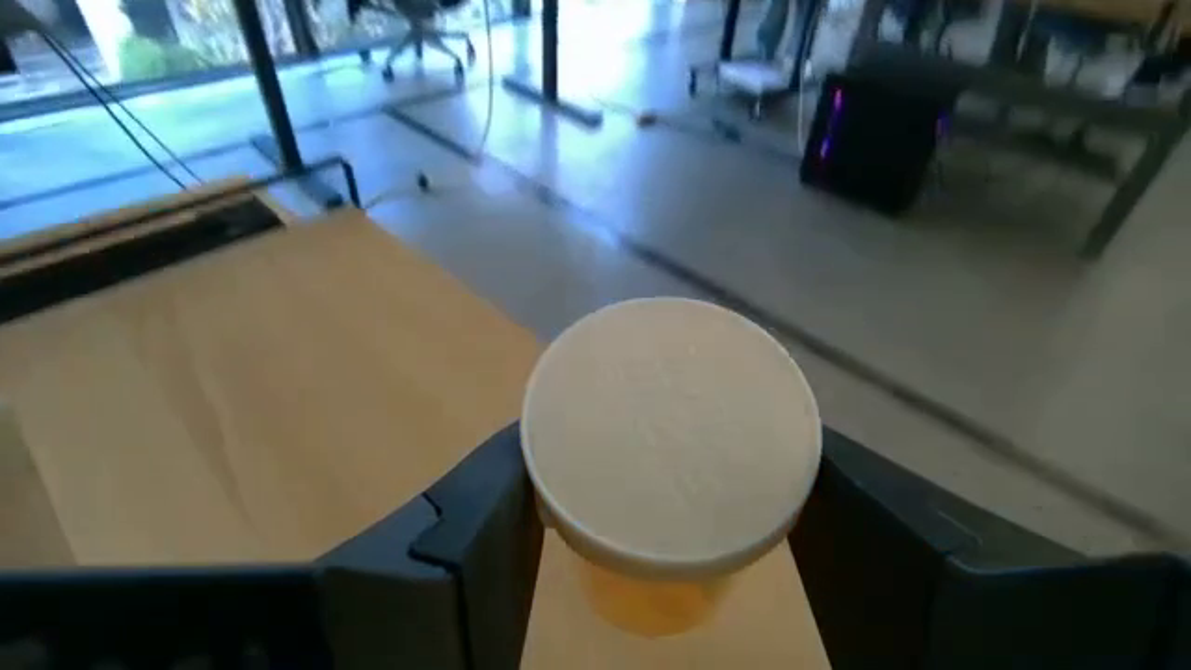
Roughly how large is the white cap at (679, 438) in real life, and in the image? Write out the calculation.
Physical size ≈ 4.1 cm
Opposite edges: (521, 438), (819, 438)
Size in the image = 819 - 521 = 298 px
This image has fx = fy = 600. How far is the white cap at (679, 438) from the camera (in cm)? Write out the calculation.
Depth = focal length * physical size / size in the image = 600 * 4.1 / 298 = 8.3 cm
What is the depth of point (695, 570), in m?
0.074
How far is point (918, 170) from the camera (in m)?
2.204
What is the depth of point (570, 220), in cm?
215.7
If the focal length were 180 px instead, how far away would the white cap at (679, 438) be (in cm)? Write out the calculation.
Depth = focal length * physical size / size in the image = 180 * 4.1 / 298 = 2.5 cm
